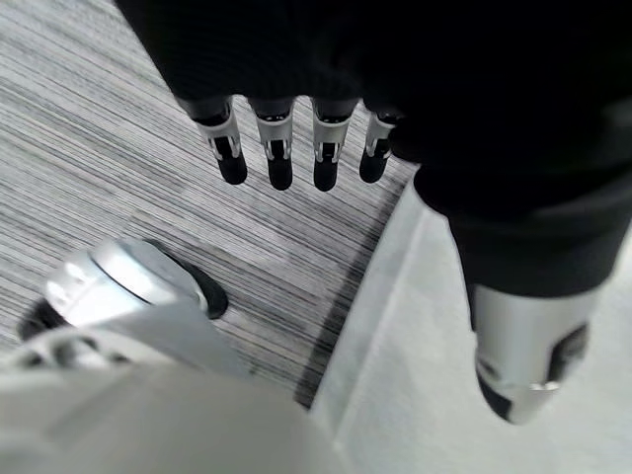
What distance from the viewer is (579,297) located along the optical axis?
6.5 cm

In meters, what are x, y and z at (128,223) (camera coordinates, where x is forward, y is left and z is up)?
(0.534, 0.333, 0.054)

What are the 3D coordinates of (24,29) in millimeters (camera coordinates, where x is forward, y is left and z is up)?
(519, 515, 390)

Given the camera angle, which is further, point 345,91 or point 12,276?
point 12,276

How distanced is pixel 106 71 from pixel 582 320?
2.362 ft

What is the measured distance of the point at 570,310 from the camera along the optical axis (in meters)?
0.066

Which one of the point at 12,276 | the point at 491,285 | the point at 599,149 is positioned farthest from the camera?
the point at 12,276

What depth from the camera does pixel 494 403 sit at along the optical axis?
9.2 centimetres

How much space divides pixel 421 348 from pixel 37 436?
0.292 metres

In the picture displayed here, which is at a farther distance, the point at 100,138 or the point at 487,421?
the point at 100,138

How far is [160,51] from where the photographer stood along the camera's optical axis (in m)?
0.074

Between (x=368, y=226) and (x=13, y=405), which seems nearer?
(x=13, y=405)

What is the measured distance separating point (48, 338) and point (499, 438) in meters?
0.277

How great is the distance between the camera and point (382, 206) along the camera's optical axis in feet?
2.017

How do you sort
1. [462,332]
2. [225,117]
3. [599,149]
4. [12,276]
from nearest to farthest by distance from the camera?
1. [599,149]
2. [225,117]
3. [462,332]
4. [12,276]

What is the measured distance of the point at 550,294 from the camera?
0.065 meters

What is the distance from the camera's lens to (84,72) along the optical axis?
0.532 meters

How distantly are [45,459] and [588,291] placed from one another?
15.4 cm

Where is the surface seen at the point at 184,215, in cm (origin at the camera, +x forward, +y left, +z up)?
(54.9, 24.6, 7.0)

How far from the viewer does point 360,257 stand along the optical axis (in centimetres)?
60.3

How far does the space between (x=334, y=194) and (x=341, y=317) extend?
23.9 centimetres

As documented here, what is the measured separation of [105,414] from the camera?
11.0cm
